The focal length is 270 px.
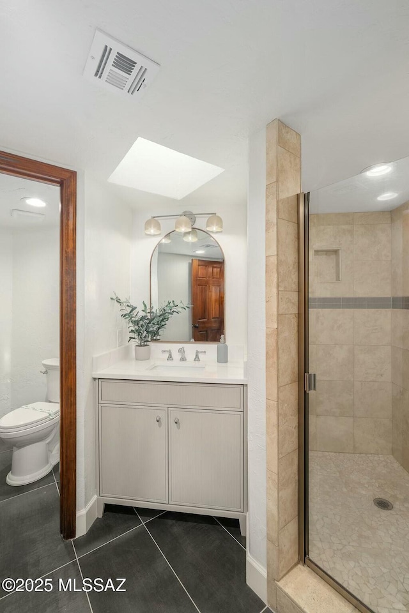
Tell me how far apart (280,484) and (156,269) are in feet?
6.21

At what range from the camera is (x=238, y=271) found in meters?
2.41

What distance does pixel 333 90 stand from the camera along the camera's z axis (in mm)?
1114

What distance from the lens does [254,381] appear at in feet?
4.57

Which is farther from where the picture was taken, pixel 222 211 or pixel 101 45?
pixel 222 211

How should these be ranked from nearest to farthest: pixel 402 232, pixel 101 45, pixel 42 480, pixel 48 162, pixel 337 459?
pixel 101 45 → pixel 402 232 → pixel 337 459 → pixel 48 162 → pixel 42 480

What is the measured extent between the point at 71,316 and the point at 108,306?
1.37ft

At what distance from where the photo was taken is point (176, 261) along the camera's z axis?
2.49 metres

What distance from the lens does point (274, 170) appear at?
1.28 metres

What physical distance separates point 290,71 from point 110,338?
6.30ft

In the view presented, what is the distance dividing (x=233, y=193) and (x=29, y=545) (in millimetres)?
2659

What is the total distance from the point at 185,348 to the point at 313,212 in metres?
1.57

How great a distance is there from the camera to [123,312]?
240 cm

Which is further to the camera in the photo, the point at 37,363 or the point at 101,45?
the point at 37,363

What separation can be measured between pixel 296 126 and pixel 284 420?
142 cm

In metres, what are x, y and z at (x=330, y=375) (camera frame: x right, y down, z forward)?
(0.59, 0.33, 1.30)

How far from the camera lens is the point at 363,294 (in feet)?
3.95

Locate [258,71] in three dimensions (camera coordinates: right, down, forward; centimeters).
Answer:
(20, -88, 103)

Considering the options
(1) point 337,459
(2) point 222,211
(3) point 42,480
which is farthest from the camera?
(2) point 222,211

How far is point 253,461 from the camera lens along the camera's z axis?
1388 millimetres

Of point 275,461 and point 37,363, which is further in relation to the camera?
point 37,363

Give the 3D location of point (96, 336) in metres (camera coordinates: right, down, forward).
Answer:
(-0.76, 0.21, 1.94)

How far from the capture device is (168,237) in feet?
8.25
